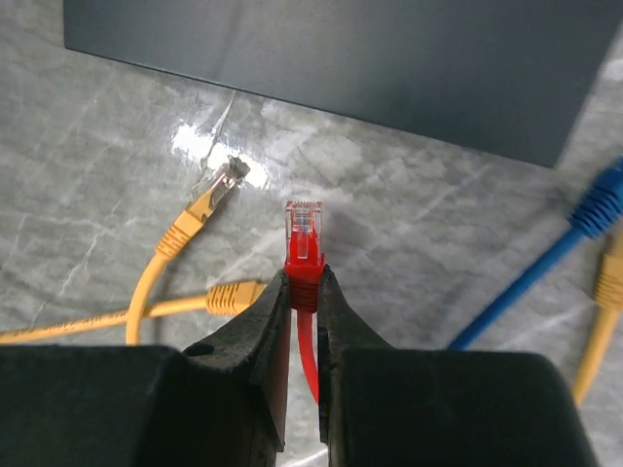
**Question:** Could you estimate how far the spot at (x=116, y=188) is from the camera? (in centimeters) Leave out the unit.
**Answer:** 16.2

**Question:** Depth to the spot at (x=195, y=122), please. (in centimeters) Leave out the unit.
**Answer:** 14.8

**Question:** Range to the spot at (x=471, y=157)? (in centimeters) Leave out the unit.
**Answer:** 14.2

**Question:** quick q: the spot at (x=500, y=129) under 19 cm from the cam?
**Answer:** Yes.

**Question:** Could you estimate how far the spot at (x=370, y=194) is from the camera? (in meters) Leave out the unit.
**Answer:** 0.151

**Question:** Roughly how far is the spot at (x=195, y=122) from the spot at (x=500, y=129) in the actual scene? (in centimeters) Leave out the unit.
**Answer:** 10.9

